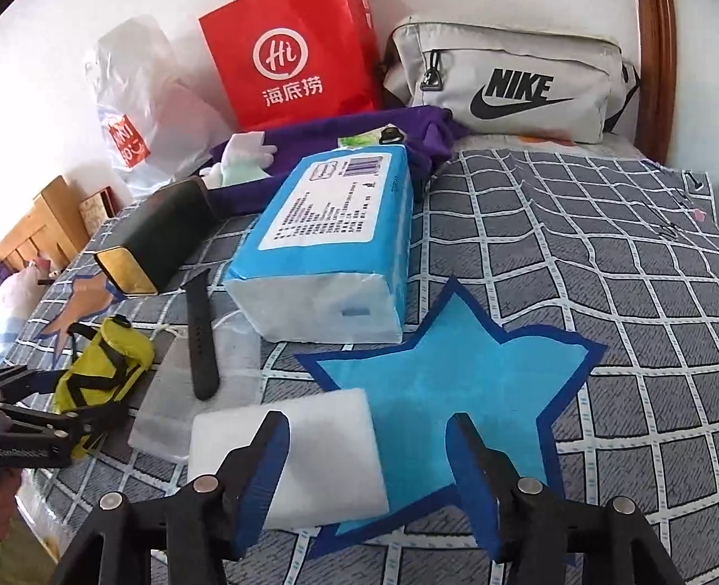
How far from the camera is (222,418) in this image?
0.13 meters

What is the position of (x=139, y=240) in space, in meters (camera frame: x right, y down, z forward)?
(-0.195, -0.051, 0.253)

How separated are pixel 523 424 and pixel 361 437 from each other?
74 mm

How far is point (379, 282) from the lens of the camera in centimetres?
15.3

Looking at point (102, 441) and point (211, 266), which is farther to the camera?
point (211, 266)

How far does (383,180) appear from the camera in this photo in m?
0.21

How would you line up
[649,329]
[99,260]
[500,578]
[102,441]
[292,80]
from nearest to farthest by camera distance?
[500,578] < [649,329] < [102,441] < [99,260] < [292,80]

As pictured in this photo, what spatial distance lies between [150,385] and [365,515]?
0.18m

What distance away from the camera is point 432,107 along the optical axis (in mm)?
395

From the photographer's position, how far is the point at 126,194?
75.6cm

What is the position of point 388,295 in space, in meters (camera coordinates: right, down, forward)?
(0.014, 0.001, 0.159)

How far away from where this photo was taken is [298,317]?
0.18 m

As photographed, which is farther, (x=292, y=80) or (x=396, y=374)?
(x=292, y=80)

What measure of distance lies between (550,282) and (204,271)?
0.27 meters

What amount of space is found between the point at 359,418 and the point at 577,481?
0.10 meters

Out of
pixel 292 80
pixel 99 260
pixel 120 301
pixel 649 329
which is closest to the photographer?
pixel 649 329

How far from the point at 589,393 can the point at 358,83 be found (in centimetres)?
46.1

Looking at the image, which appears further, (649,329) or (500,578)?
(649,329)

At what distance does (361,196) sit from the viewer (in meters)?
0.20

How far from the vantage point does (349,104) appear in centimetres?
43.8

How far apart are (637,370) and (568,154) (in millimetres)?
310

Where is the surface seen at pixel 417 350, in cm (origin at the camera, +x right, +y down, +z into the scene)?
(3.1, 3.0, 17.5)

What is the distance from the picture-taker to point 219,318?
0.23 m
